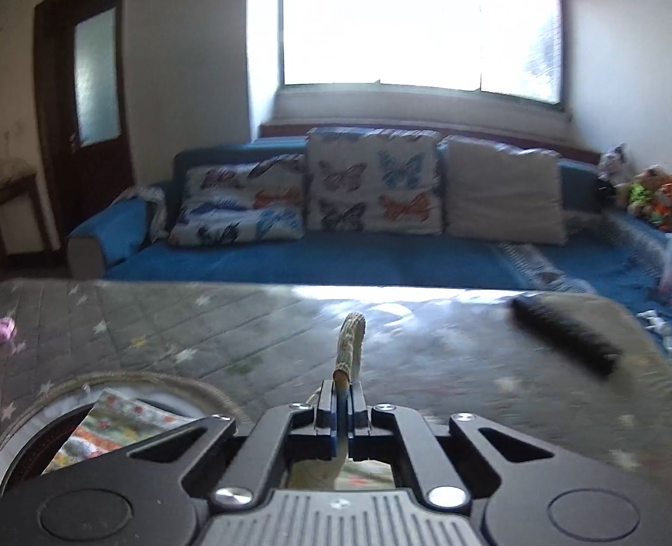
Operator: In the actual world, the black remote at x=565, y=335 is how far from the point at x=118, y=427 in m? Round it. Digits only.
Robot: 0.5
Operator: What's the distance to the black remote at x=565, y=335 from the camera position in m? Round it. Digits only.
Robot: 0.4
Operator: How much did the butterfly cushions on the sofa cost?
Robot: I can't tell from the photo what the cushions cost.
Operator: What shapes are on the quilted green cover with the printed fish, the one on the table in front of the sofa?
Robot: The cover on the table is greyish and printed with stars, not green with fish.
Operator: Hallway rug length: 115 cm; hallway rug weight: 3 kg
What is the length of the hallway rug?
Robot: The hallway rug is 115 cm long.
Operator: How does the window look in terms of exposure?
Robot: The window is overexposed, so it looks almost entirely white.
